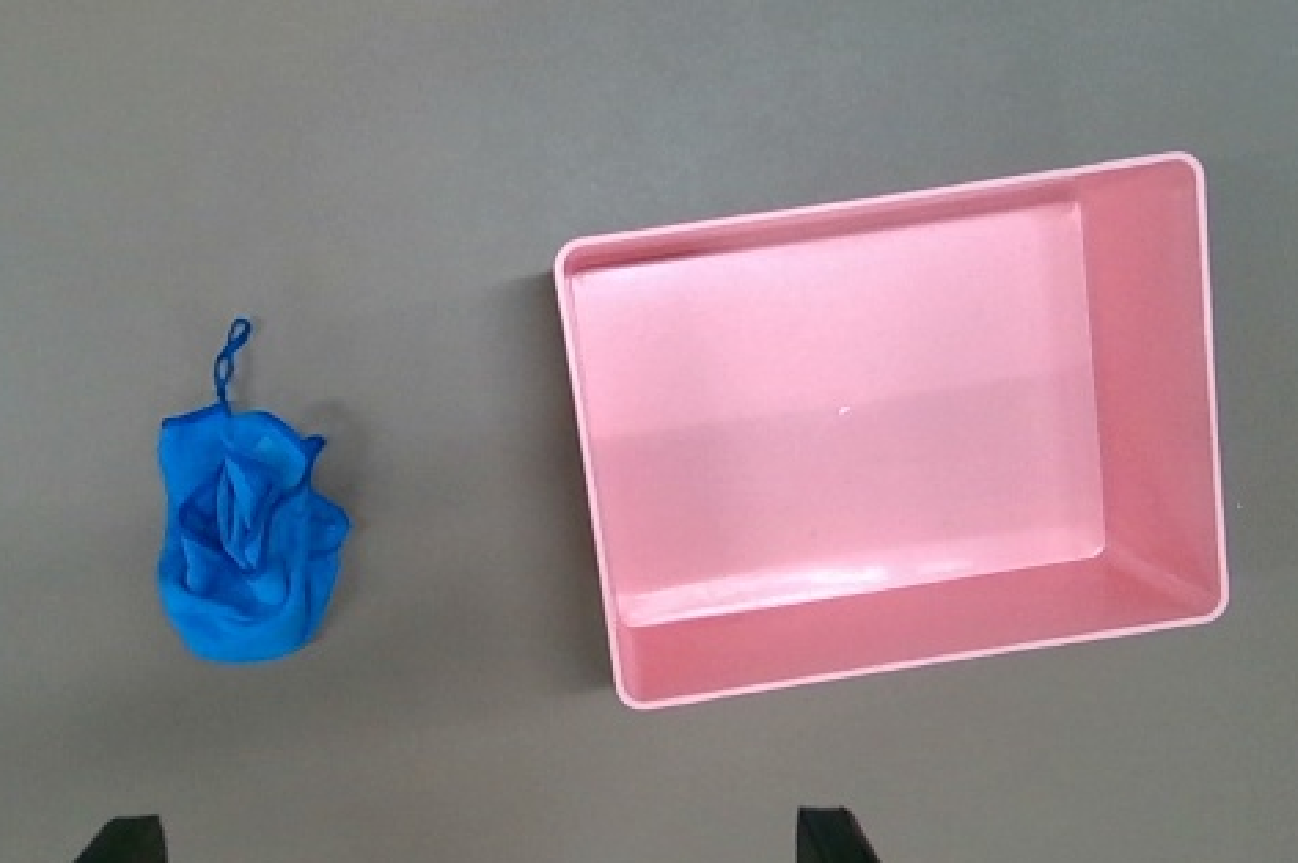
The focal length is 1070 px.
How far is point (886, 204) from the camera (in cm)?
51.9
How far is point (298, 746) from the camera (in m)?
0.650
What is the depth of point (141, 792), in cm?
65.2
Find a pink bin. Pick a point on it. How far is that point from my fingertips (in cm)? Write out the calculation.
Where the fingertips would meet: pixel (483, 831), depth ≈ 16.4 cm
Pink bin: pixel (903, 427), depth ≈ 62.2 cm
Ahead = object depth - fingertip depth = 62.2 - 16.4 = 45.8 cm
Right of the fingertips ≈ 21.5 cm
Down from the fingertips ≈ -7.0 cm
Straight-line distance = sqrt(ahead^2 + right^2 + down^2) = sqrt(45.8^2 + 21.5^2 + (-7.0)^2) = 51.1 cm
